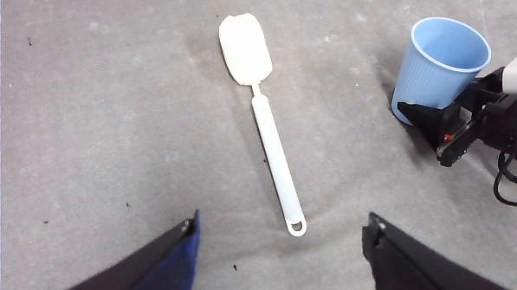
If each object's y is its pixel distance from the top edge of the image, which is farther from zero, the handle or the ribbed blue plastic cup?
[A] the handle
[B] the ribbed blue plastic cup
A
Does the right side of the frame lie nearer to the ribbed blue plastic cup than the left side does?
[A] no
[B] yes
B
For a vector drawn from the handle to the ribbed blue plastic cup in image coordinates, does its horizontal component point left or right?
[A] right
[B] left
A
